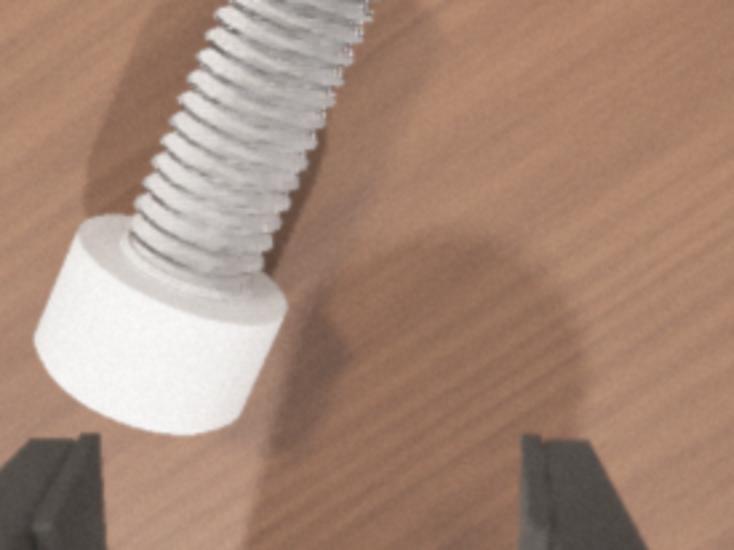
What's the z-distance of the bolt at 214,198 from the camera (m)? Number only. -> 0.163
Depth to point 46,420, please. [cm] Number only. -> 19.4
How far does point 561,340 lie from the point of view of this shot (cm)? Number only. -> 18.7
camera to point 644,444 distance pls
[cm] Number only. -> 19.1
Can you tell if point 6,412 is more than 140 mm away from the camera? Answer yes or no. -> yes
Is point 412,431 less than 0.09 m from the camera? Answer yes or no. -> no
